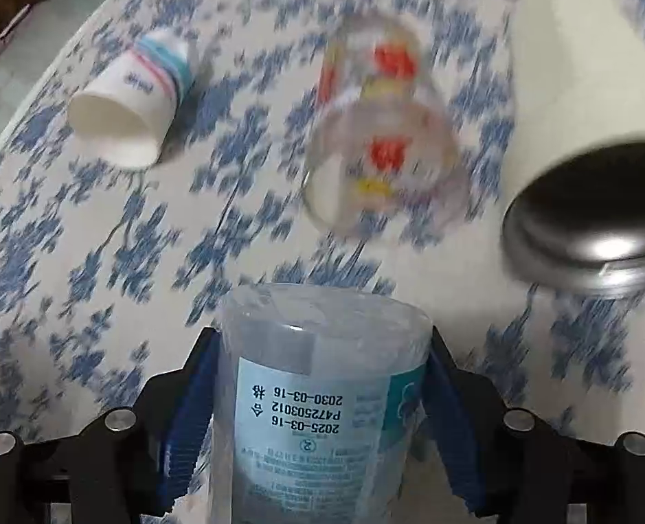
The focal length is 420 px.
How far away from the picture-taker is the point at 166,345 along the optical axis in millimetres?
197

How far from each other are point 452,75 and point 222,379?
21.2cm

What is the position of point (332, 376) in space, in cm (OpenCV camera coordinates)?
(0.2, 2.4, 8.6)

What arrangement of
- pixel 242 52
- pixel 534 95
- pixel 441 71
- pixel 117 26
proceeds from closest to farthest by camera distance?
1. pixel 534 95
2. pixel 441 71
3. pixel 242 52
4. pixel 117 26

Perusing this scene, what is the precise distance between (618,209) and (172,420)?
0.573 feet

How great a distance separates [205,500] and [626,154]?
225 mm

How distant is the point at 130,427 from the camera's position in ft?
0.243

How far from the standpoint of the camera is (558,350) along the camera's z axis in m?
0.148

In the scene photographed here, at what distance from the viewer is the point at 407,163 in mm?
201

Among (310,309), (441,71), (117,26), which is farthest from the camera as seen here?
(117,26)

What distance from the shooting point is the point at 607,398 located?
13.3 centimetres

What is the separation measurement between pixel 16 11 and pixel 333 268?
1.844 m

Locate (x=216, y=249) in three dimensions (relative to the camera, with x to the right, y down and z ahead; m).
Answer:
(-0.054, -0.006, 0.213)

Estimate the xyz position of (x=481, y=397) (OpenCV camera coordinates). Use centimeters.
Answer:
(3.5, 3.0, 8.6)

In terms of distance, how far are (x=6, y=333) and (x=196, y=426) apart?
0.793 ft

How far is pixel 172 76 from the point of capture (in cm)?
24.3

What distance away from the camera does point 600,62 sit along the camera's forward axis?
10.3 cm

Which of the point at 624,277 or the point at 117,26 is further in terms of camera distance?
the point at 117,26

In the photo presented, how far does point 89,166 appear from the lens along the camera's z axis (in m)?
0.284

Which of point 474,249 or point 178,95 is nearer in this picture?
point 474,249

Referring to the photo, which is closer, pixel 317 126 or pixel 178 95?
pixel 317 126

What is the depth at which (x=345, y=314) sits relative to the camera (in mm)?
100

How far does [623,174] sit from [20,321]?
0.351 meters
